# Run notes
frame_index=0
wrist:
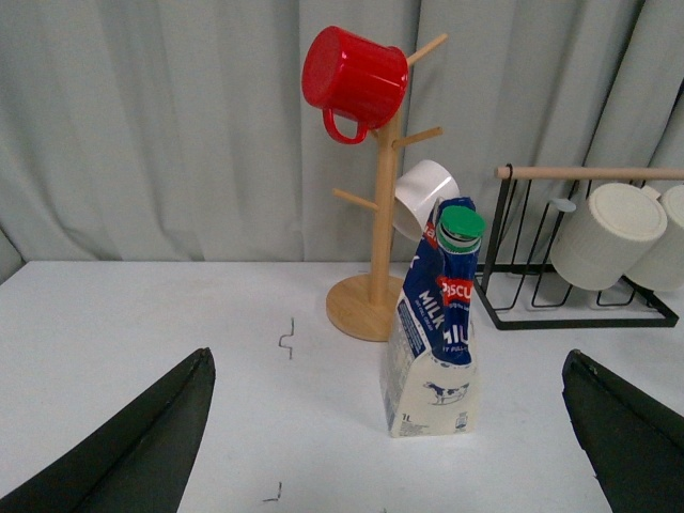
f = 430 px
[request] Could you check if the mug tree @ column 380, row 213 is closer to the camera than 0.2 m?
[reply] No.
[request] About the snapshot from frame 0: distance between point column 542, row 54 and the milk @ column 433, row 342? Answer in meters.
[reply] 0.36 m.
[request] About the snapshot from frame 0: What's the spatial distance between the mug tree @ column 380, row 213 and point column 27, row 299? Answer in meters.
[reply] 0.47 m.
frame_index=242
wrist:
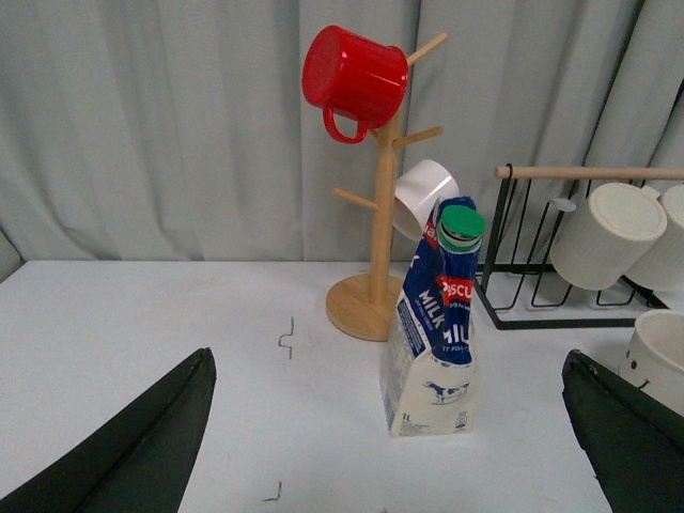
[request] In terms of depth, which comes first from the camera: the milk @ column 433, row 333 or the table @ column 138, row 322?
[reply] The milk.
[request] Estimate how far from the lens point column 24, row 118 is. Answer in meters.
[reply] 0.49 m.
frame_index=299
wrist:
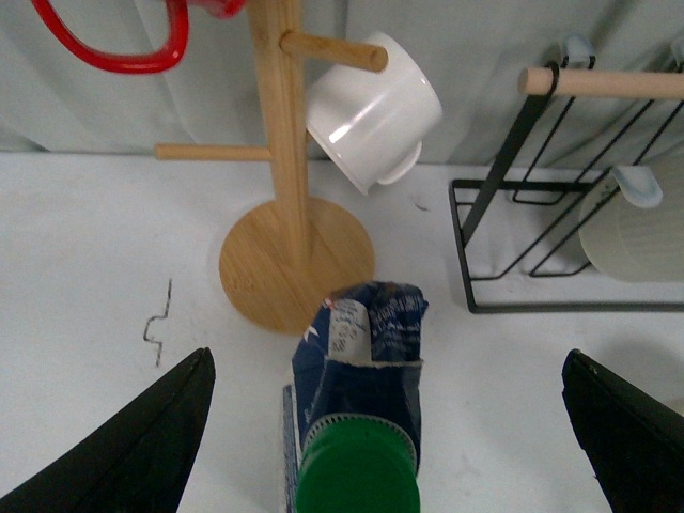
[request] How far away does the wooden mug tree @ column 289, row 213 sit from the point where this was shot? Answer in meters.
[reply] 0.27 m.
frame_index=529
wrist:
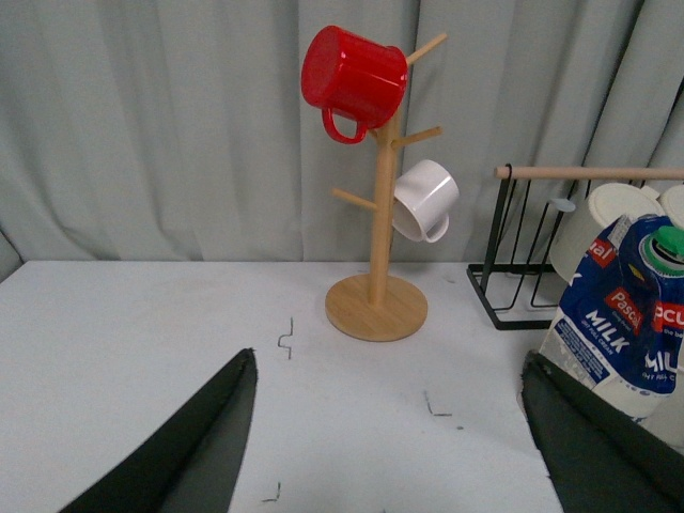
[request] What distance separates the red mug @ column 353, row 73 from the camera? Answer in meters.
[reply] 0.34 m.
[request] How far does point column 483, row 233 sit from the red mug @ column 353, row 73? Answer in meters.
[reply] 0.34 m.
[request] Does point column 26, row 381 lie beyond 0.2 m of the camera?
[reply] Yes.
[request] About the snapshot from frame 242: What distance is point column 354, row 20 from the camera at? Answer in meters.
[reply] 0.43 m.
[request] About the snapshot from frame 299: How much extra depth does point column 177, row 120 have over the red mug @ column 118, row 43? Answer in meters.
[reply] 0.07 m.
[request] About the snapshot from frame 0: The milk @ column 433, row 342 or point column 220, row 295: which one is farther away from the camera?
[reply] Point column 220, row 295.
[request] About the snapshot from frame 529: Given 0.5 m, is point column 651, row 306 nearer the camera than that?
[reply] Yes.
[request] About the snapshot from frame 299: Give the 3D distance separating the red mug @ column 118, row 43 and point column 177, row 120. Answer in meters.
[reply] 0.08 m.
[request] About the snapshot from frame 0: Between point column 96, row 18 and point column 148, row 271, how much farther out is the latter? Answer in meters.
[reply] 0.19 m.
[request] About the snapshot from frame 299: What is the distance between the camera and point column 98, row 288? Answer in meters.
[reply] 0.34 m.
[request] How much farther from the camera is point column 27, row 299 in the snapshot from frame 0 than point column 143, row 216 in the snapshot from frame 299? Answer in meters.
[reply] 0.17 m.
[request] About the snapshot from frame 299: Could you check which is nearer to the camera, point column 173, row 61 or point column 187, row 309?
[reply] Point column 173, row 61.
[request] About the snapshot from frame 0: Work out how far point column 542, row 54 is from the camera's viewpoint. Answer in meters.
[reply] 0.46 m.
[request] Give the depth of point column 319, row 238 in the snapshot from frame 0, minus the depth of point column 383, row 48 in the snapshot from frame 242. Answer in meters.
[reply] 0.23 m.
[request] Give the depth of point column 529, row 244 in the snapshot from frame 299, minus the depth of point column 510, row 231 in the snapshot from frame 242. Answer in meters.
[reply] -0.19 m.
